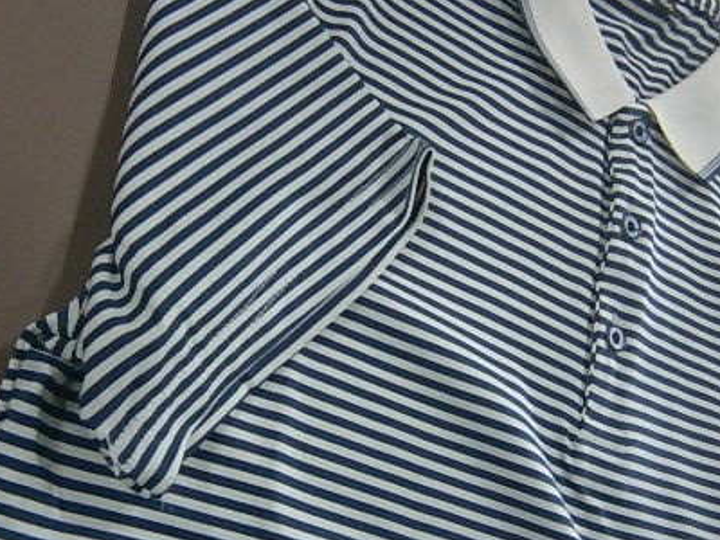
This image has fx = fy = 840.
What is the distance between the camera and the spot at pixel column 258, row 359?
11 inches
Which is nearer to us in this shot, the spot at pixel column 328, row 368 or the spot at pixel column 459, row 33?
the spot at pixel column 328, row 368
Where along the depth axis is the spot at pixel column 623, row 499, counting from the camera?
13 inches
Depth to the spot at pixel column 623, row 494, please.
13 inches
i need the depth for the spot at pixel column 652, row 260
15 inches
